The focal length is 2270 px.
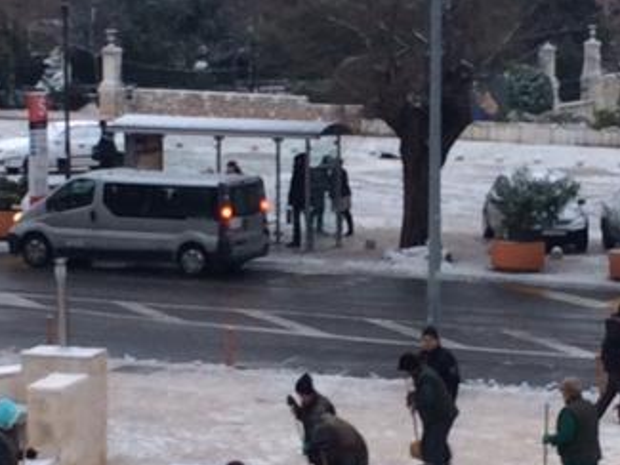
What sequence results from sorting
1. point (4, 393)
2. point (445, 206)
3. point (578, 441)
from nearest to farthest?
1. point (578, 441)
2. point (4, 393)
3. point (445, 206)

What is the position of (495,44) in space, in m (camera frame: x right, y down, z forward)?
(3.62, -3.68, 44.36)

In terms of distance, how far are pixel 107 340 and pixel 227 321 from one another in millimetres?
2399

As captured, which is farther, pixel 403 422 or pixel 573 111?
pixel 573 111

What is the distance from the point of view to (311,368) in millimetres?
27901

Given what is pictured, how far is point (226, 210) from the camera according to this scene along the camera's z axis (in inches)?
1428

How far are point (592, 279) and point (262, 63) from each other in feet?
127

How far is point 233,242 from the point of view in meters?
36.4

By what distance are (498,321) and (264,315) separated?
334cm

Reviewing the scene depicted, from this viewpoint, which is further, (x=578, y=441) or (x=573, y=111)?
(x=573, y=111)

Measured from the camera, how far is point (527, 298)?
34471 millimetres

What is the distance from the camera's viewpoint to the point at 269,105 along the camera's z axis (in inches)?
2615

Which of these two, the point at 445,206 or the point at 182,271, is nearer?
the point at 182,271

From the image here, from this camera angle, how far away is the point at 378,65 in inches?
1524

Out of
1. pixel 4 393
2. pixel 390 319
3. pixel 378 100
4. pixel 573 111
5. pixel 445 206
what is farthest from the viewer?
pixel 573 111

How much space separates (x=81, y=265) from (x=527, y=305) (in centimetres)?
798

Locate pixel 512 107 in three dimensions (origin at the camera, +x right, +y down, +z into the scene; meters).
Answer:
(5.97, -3.69, 66.91)

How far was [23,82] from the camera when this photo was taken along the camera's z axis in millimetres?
74362

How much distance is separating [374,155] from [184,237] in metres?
20.8

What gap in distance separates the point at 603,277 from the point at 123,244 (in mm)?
7757

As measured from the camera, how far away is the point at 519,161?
56.0 m

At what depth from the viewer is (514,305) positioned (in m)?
33.5

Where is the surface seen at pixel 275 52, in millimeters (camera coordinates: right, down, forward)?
(-1052, -5540, 69995)
